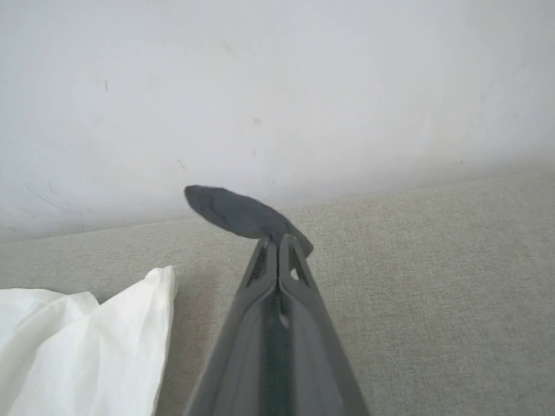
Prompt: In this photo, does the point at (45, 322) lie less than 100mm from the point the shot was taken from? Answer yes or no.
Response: no

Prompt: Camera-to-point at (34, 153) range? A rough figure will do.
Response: roughly 384mm

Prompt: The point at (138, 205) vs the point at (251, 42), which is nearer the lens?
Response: the point at (251, 42)

